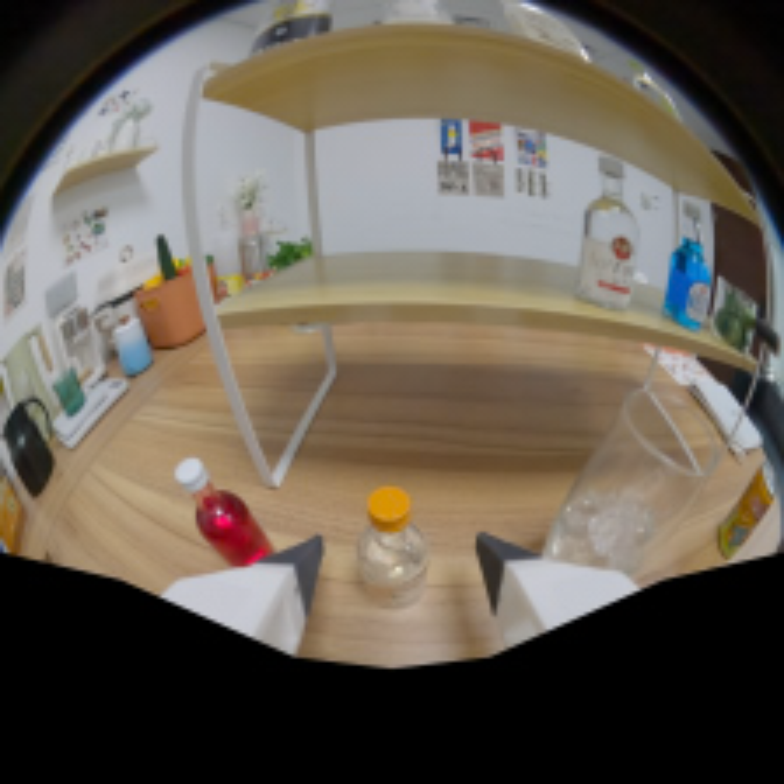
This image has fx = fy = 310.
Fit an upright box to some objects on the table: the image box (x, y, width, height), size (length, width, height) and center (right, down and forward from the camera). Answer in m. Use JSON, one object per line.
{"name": "clear bottle with orange cap", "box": [357, 486, 73, 120], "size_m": [0.032, 0.027, 0.098], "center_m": [0.001, 0.090, 0.140]}
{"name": "red bottle with white cap", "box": [175, 458, 98, 109], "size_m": [0.036, 0.024, 0.098], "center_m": [-0.097, 0.086, 0.154]}

